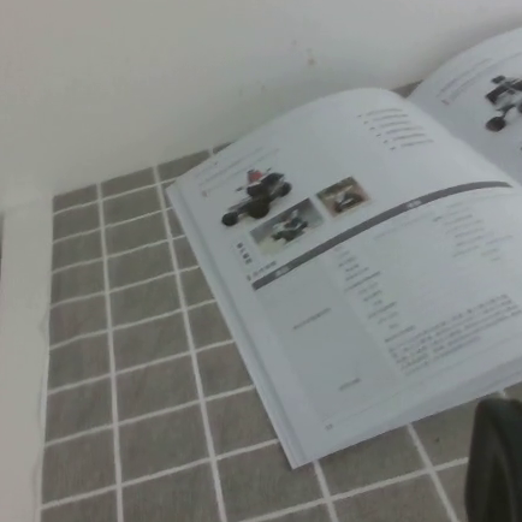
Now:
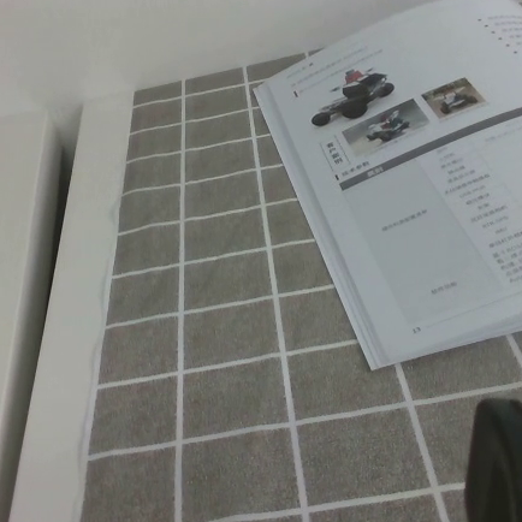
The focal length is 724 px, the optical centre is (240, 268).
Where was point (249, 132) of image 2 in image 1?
[165, 234]
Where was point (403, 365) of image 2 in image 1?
[320, 461]
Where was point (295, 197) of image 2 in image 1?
[213, 299]
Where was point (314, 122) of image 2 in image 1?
[224, 222]
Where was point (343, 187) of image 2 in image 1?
[255, 287]
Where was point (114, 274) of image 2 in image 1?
[49, 390]
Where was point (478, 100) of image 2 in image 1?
[364, 198]
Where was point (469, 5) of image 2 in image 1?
[352, 103]
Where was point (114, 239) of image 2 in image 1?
[46, 354]
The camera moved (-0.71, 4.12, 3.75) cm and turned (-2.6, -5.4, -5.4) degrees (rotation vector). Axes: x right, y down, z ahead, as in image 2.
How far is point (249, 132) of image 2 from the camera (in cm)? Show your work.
In image 1: (165, 234)
Lens distortion: small
With the camera's turn undone = (165, 234) rotated by (2.6, 5.4, 5.4) degrees = (238, 198)
Disparity in y = 198 − 132 = 66 px
Pixels from centre = 198 − 268 = -70 px
Depth = (focal length × move down − pixels from centre × move ahead) ÷ disparity = (724 × 4.12 − (-70) × 3.75) ÷ 66 = (2982.88 − (-262.5)) ÷ 66 = 3245.38 ÷ 66 = 49.2 cm
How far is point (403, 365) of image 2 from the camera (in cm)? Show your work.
In image 1: (320, 461)
Lens distortion: small
With the camera's turn undone = (320, 461) rotated by (2.6, 5.4, 5.4) degrees = (371, 438)
Disparity in y = 438 − 365 = 73 px
Pixels from centre = 438 − 268 = 170 px
Depth = (focal length × move down − pixels from centre × move ahead) ÷ disparity = (724 × 4.12 − 170 × 3.75) ÷ 73 = (2982.88 − 637.5) ÷ 73 = 2345.38 ÷ 73 = 32.1 cm
